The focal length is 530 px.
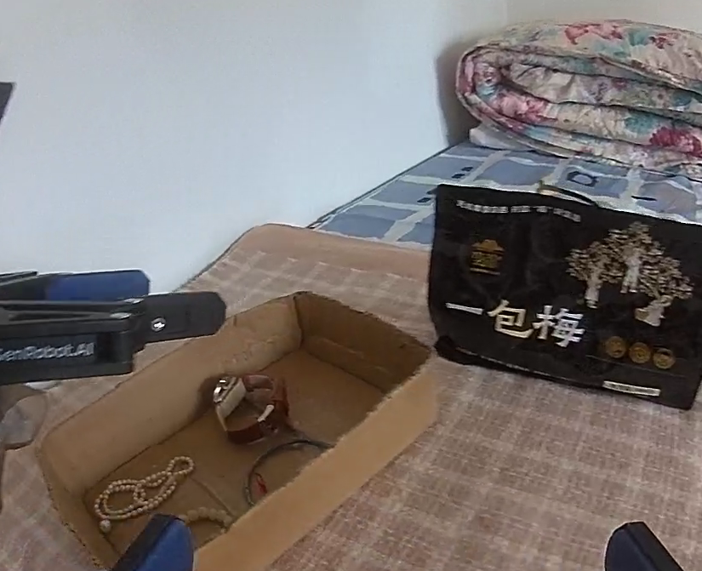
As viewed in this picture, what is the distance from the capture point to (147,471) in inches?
14.05

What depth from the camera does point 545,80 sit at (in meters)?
1.008

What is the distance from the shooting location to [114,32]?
0.486 metres

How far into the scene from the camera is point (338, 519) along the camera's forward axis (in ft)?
1.011

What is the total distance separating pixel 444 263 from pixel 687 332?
0.198 meters

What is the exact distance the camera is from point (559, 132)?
1.040m

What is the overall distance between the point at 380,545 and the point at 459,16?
1216mm

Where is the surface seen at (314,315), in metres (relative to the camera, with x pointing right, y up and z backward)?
(-0.031, -0.025, -0.448)

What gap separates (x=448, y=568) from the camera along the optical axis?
0.866ft

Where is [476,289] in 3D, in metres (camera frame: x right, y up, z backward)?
(0.098, -0.002, -0.407)

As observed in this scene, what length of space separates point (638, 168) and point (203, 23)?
873 mm

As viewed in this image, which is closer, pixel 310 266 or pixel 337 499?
pixel 337 499

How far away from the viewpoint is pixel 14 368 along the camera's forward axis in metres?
0.138

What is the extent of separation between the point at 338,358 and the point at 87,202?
0.322 m

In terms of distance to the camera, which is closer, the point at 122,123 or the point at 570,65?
the point at 122,123

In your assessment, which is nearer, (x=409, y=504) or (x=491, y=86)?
(x=409, y=504)

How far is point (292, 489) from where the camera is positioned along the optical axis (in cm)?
26.5
